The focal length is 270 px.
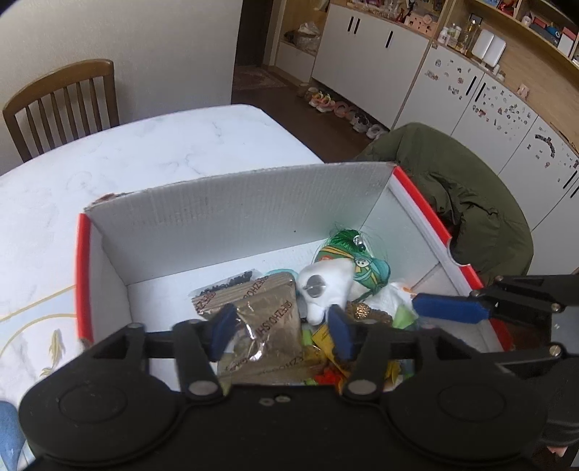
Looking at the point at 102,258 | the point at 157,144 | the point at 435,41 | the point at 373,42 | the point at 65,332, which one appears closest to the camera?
the point at 102,258

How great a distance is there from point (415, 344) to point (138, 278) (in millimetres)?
238

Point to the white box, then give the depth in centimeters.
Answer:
(232, 217), 22.3 centimeters

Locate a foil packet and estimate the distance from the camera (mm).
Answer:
(268, 326), 179 mm

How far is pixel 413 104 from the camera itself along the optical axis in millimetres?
1509

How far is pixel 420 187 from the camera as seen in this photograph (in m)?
0.588

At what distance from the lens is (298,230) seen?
0.276 meters

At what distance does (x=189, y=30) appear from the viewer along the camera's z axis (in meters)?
0.760

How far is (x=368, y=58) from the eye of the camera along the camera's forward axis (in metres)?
1.595

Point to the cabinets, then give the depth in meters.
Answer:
[470, 83], 1.098 meters

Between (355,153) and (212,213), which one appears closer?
(212,213)

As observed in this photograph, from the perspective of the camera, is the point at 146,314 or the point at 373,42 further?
the point at 373,42

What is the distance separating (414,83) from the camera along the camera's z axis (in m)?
1.414

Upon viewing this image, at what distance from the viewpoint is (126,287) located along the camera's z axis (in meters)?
0.231

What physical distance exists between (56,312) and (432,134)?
77.0cm

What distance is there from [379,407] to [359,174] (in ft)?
0.723

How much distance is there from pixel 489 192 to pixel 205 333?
0.654 metres

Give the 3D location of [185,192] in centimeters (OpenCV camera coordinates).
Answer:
(-7.1, -4.0, 18.2)

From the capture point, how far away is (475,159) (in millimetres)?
502

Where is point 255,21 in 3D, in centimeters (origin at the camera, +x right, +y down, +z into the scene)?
(-30.2, -231.7, 204.0)

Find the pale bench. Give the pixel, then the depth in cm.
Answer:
[152,152], 34.9 cm
